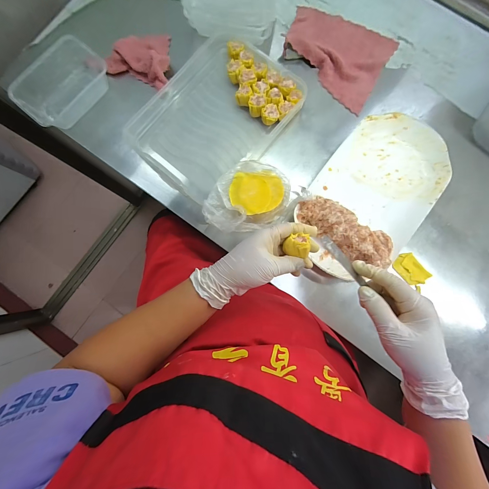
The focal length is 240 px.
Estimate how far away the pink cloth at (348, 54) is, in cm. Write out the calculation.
Edge pixels: (289, 26), (377, 78)
True size: about 21.4 cm
Apparent size = sqrt((377 - 289)^2 + (78 - 26)^2) = 102 px
Depth = focal length * true size / apparent size = 240 * 21.4 / 102 = 50.4 cm
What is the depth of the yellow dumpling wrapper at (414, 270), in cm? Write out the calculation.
Edge pixels: (397, 256), (425, 283)
True size: about 7.2 cm
Apparent size = sqrt((425 - 397)^2 + (283 - 256)^2) = 39 px
Depth = focal length * true size / apparent size = 240 * 7.2 / 39 = 44.3 cm
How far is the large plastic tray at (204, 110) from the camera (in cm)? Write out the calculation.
Edge pixels: (271, 58), (160, 176)
True size: about 31.7 cm
Apparent size = sqrt((271 - 160)^2 + (176 - 58)^2) = 162 px
Depth = focal length * true size / apparent size = 240 * 31.7 / 162 = 47.0 cm
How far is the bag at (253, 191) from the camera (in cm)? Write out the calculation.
Edge pixels: (205, 199), (294, 199)
True size: about 16.2 cm
Apparent size = 294 - 205 = 89 px
Depth = focal length * true size / apparent size = 240 * 16.2 / 89 = 43.7 cm
